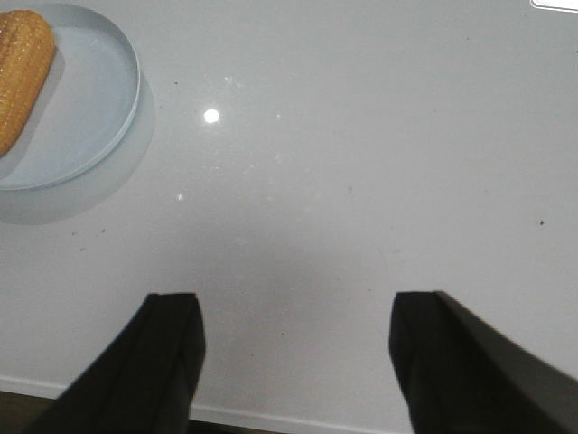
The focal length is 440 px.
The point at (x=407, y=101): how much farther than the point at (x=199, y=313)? Approx. 11.1 in
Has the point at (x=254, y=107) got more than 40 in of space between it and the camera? No
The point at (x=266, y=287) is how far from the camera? Approx. 13.3 in
